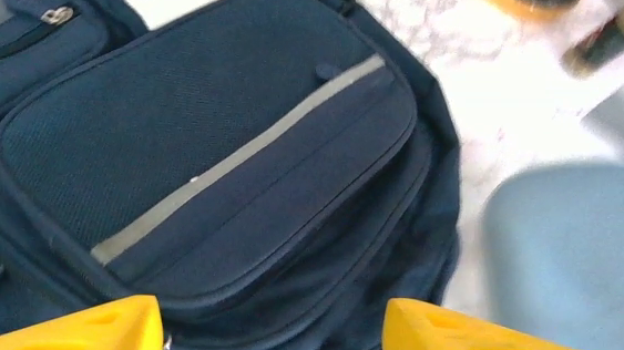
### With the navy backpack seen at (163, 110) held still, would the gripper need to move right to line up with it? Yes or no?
No

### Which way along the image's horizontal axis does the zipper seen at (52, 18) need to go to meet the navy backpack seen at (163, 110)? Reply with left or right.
Right

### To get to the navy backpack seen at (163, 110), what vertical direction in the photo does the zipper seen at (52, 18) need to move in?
Down

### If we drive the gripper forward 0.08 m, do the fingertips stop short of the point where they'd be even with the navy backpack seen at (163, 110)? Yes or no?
Yes

